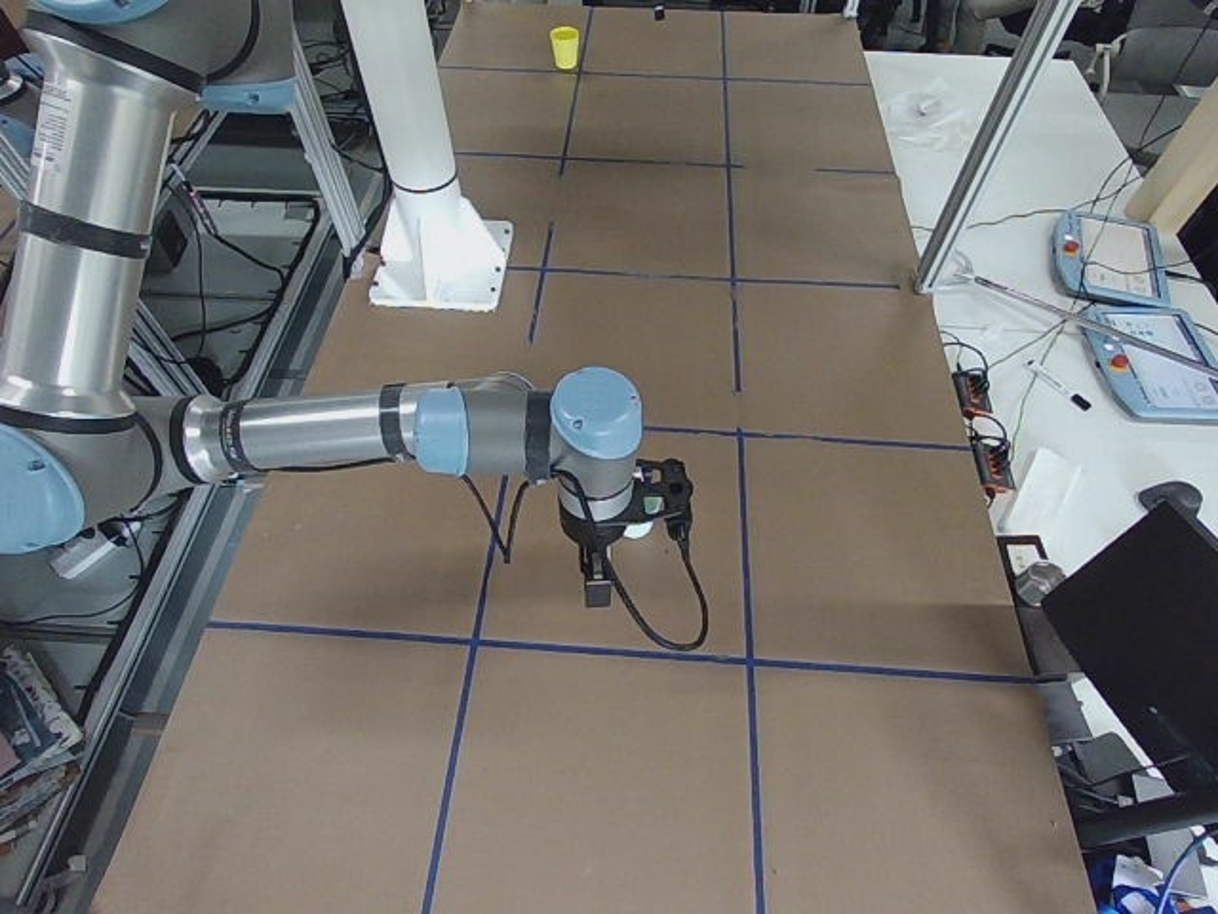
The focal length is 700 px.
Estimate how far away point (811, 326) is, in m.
1.395
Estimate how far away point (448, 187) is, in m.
1.286
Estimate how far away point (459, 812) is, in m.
0.898
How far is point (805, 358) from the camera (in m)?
1.343
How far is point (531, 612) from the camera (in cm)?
105.2
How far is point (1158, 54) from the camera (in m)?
2.610
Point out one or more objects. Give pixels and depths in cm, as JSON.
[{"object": "aluminium frame post", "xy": [1045, 33], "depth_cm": 101.6}, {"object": "clear plastic bag", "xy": [923, 117], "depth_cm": 196.0}, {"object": "black monitor", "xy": [1144, 615], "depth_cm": 82.2}, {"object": "stack of books", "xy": [39, 737], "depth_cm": 152.2}]
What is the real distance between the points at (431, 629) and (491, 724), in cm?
16.8
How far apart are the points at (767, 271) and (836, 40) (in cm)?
106.4
